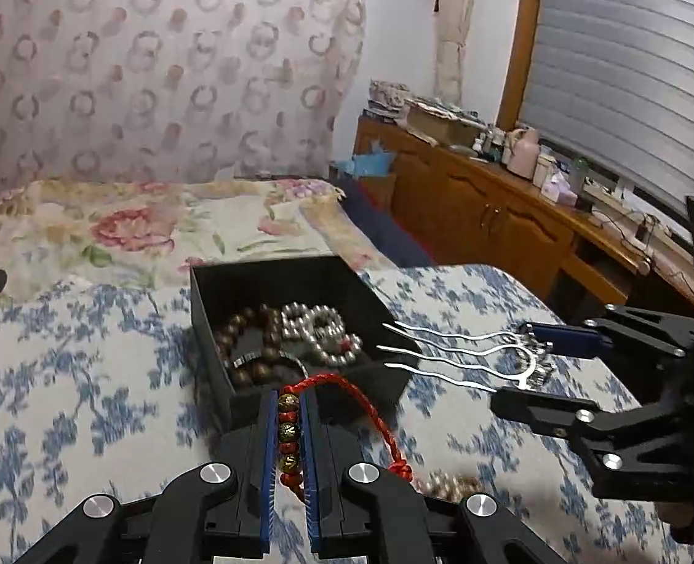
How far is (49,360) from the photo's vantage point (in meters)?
0.217

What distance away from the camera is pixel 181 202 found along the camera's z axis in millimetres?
1157

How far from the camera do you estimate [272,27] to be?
168.4cm

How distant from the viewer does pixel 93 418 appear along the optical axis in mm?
193

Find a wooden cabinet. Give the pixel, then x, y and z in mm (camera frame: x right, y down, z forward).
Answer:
(491, 193), at (628, -381, 1521)

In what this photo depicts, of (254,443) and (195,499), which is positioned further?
(254,443)

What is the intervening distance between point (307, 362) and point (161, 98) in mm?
1922

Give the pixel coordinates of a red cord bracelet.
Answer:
[293,432]

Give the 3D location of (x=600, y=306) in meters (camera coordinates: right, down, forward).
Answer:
(0.935, 0.071, 1.155)

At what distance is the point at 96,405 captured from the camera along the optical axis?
20.2 cm

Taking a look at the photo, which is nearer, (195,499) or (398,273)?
(195,499)

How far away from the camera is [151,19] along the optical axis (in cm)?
136.8

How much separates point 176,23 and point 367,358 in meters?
1.984

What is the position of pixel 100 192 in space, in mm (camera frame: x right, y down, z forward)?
(-845, -330, 1094)

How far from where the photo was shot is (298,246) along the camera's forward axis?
106.2 cm

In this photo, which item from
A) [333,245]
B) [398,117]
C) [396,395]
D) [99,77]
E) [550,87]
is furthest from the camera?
[398,117]

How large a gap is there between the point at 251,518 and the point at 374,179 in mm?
1964

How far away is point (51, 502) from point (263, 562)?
0.127 m

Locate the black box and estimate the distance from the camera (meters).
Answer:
[290, 282], 0.314 meters

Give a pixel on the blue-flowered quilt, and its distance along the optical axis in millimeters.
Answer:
[55, 411], 186 millimeters

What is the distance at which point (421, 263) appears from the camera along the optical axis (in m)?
1.121
